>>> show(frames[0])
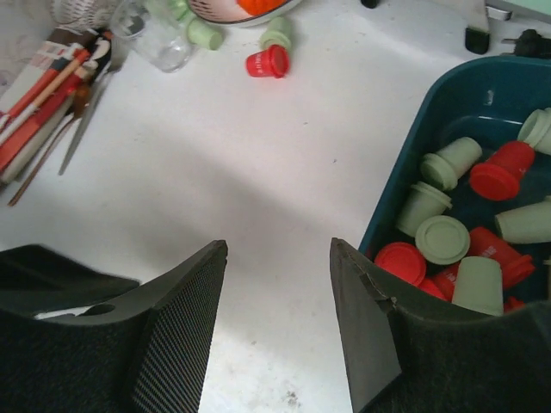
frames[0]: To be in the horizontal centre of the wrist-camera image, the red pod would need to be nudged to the left.
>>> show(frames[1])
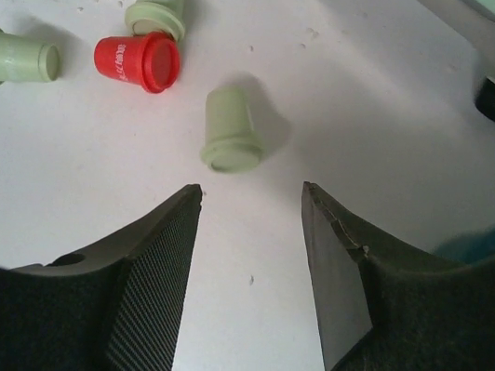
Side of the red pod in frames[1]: left.
